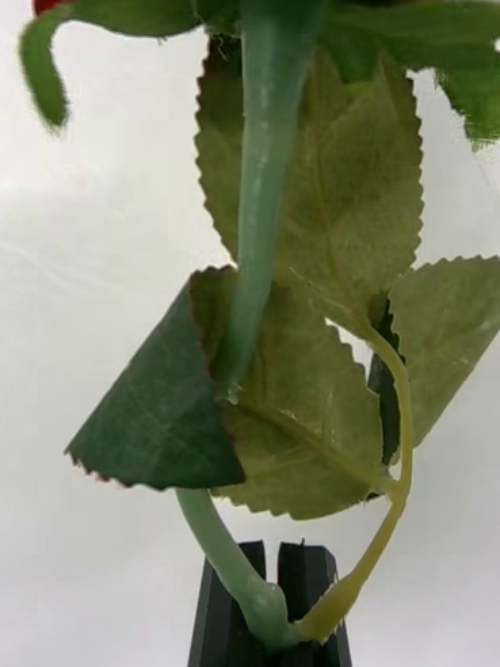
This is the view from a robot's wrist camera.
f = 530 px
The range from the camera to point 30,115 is 6.7 inches.
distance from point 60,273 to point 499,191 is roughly 6.3 inches
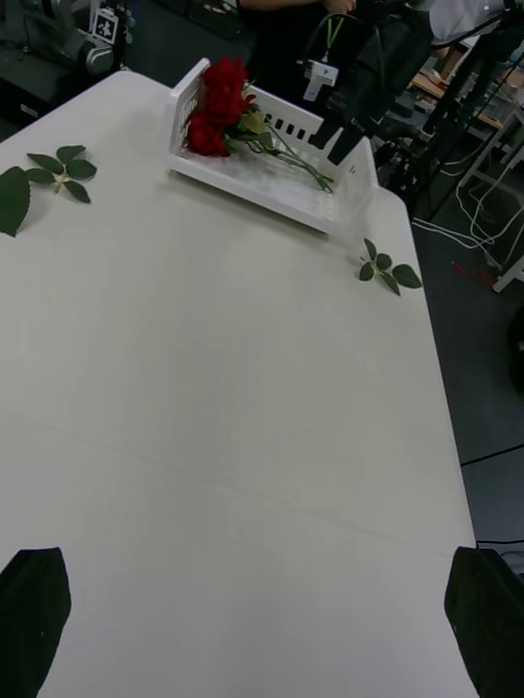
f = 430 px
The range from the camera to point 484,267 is 115.0 inches.
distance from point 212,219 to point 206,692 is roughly 23.4 inches
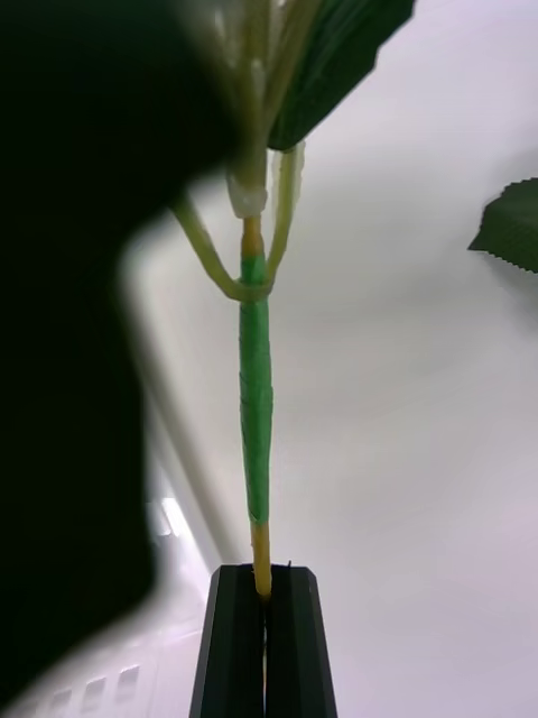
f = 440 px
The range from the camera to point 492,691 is 14.9 inches.
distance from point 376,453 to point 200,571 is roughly 5.5 inches
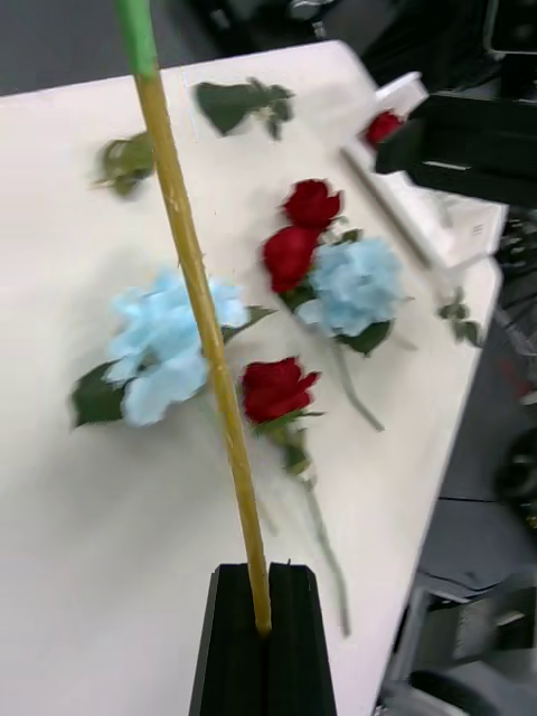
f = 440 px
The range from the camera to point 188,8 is 81.9 inches.
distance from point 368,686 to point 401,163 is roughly 20.5 inches
